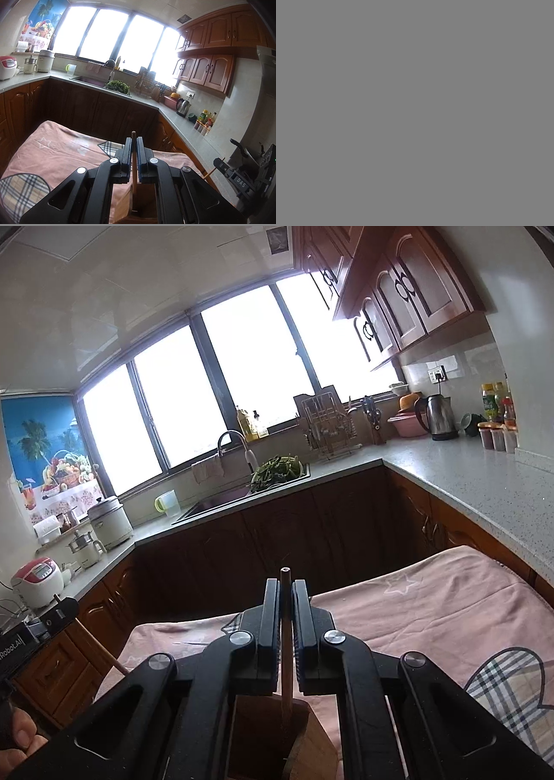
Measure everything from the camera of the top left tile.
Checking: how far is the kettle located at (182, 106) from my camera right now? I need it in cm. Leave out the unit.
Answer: 133.9
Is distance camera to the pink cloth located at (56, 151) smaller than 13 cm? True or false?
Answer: false
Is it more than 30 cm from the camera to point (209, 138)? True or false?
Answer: true
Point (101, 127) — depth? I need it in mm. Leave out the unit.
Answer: 1284
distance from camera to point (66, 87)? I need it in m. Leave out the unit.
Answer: 1.037
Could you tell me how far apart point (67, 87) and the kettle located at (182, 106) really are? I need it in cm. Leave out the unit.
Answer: 148.1
